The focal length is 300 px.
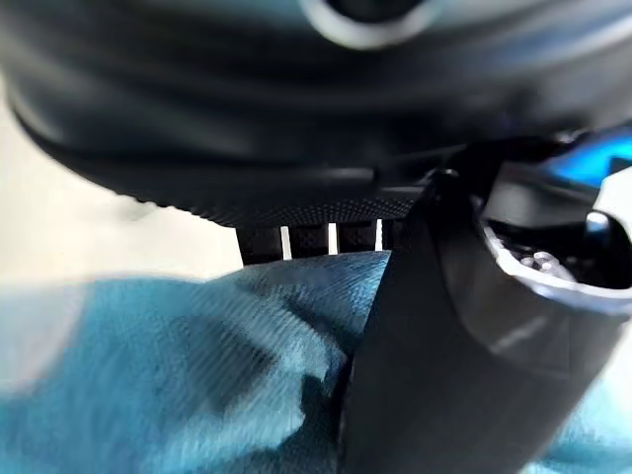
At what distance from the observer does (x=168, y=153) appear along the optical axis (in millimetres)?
60

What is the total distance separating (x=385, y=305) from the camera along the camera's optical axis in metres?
0.074

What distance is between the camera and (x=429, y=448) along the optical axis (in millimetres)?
69

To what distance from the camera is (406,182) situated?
0.069 meters

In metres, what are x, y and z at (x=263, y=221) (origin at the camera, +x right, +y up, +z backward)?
(-0.020, 0.008, -0.089)

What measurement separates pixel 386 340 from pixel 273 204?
4.5 cm

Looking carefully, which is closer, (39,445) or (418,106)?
(418,106)

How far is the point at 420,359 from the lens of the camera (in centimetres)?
6.4

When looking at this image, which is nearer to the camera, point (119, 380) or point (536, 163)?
point (536, 163)

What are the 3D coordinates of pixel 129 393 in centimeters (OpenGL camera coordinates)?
(-5.9, -4.3, -8.8)

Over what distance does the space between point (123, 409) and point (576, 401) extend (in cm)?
11.1

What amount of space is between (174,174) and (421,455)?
0.086 m

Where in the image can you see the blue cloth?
(179,375)

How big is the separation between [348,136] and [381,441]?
0.078 m

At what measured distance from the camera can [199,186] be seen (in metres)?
0.067

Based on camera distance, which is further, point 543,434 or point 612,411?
point 612,411

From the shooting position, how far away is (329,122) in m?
0.054

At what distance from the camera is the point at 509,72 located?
45mm
